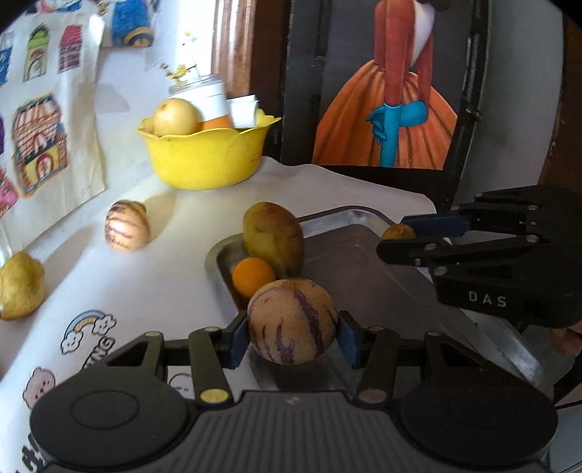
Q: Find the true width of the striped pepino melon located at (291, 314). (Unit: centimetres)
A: Around 4.5 centimetres
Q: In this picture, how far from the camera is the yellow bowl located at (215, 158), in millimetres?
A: Around 317 millimetres
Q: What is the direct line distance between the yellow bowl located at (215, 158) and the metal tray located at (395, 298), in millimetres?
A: Around 264 millimetres
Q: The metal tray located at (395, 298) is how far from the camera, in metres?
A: Around 0.224 metres
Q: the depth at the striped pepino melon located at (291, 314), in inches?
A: Around 4.9 inches
